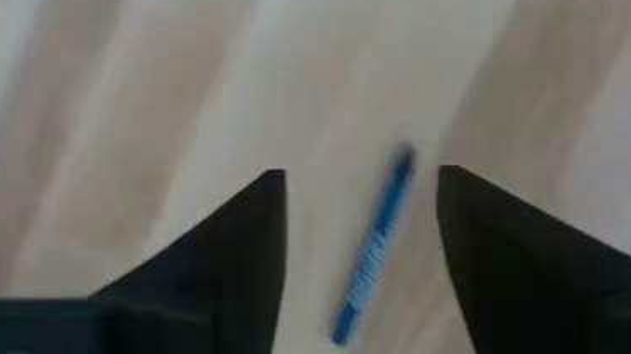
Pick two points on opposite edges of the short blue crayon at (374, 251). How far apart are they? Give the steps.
True span ≈ 9.0 cm
Endpoints: (340, 345), (412, 148)
Span in pixels = sqrt((412 - 340)^2 + (345 - 148)^2) = 210 px
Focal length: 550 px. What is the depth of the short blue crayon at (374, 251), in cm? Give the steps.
Depth = focal length * true span / span in pixels = 550 * 9.0 / 210 = 23.6 cm
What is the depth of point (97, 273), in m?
0.226
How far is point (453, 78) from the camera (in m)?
0.214
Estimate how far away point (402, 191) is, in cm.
22.1
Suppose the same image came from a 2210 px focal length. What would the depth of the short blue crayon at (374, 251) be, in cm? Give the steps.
Depth = focal length * true span / span in pixels = 2210 * 9.0 / 210 = 94.7 cm
